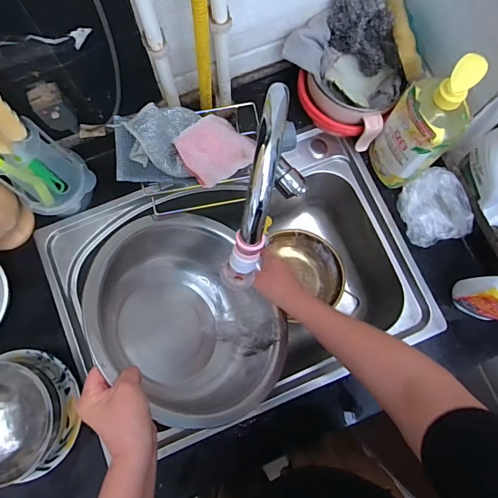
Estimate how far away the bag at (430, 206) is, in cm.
67.2
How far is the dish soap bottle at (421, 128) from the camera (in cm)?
58.0
